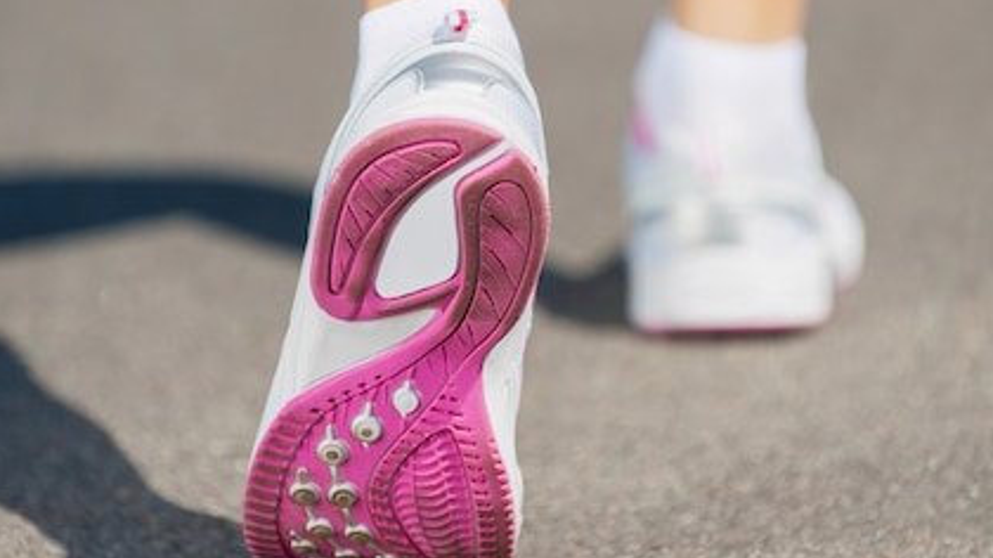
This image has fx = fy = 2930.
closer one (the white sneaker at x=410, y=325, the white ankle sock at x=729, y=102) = the white sneaker
